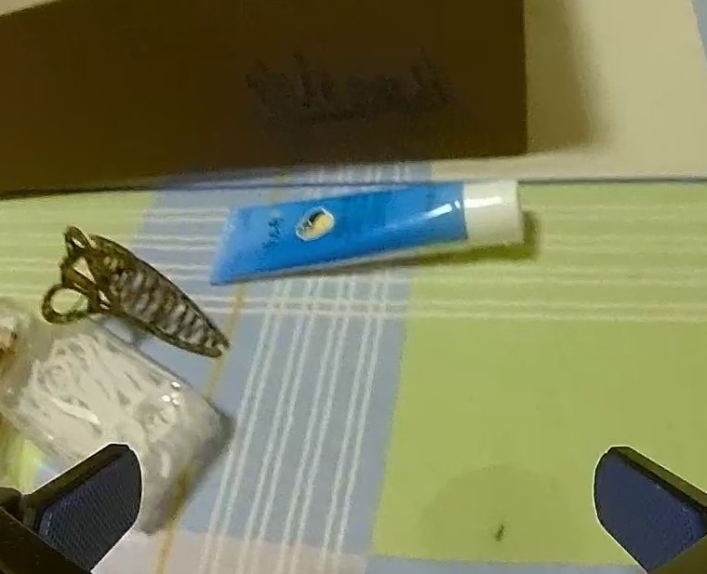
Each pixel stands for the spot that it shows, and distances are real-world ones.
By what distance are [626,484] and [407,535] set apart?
128 mm

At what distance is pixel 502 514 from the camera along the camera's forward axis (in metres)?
0.226

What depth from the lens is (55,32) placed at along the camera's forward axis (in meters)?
0.279

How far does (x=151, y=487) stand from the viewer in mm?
239

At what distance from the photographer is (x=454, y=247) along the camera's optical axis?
28.6cm

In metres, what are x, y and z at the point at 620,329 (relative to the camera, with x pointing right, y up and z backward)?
(0.104, -0.017, -0.259)

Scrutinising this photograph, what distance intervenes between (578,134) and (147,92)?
20.7cm

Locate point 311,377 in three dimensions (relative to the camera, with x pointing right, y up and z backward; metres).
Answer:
(-0.017, -0.036, -0.275)

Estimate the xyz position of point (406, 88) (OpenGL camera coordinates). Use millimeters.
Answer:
(23, 86, -294)

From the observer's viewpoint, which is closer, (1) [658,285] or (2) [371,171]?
(1) [658,285]

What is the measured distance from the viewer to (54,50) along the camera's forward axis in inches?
11.37

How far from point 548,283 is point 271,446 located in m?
0.129

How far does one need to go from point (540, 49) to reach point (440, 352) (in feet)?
0.651

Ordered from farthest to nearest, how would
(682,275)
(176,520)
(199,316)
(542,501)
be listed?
(199,316)
(682,275)
(176,520)
(542,501)

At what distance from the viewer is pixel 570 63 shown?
1.164ft

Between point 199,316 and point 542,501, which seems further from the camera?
point 199,316

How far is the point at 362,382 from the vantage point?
26.9 centimetres

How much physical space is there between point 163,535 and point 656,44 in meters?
0.353

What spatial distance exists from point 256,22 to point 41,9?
99 millimetres

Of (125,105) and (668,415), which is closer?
(668,415)

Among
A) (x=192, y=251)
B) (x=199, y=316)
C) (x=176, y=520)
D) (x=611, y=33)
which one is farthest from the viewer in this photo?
(x=611, y=33)

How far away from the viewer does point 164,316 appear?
301 millimetres

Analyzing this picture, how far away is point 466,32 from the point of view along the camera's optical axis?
265 millimetres
